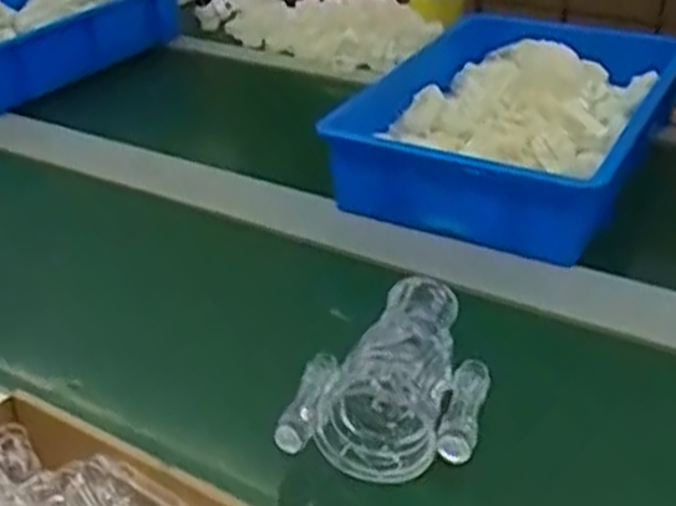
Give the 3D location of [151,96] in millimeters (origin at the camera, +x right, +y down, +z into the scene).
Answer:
(-296, -248, 1445)

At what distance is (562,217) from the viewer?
81.8 cm

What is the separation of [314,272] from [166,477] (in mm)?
864

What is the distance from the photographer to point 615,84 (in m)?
1.06

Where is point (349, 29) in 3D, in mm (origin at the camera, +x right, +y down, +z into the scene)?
(16, -322, 1321)

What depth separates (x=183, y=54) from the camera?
1413 mm

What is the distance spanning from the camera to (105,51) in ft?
4.37

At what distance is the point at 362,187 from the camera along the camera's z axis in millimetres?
884

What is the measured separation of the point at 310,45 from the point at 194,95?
0.795 ft

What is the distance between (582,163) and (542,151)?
0.04 m

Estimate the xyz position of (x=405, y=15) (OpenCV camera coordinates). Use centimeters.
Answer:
(10.2, -35.9, 139.3)

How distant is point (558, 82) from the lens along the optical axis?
102.5 centimetres

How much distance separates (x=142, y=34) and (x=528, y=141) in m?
0.69

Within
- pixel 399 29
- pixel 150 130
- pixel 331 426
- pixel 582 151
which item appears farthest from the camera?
pixel 150 130

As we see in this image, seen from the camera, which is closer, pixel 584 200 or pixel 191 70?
pixel 584 200

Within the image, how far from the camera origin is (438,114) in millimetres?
972

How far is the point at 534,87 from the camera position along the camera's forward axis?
3.339 feet

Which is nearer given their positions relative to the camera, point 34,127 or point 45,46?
point 34,127

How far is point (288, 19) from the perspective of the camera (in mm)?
1412

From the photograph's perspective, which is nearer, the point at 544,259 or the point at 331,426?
the point at 331,426

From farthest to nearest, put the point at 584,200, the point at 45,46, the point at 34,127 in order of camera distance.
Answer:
the point at 45,46, the point at 34,127, the point at 584,200

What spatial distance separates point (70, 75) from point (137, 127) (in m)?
0.20

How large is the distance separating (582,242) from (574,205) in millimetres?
46
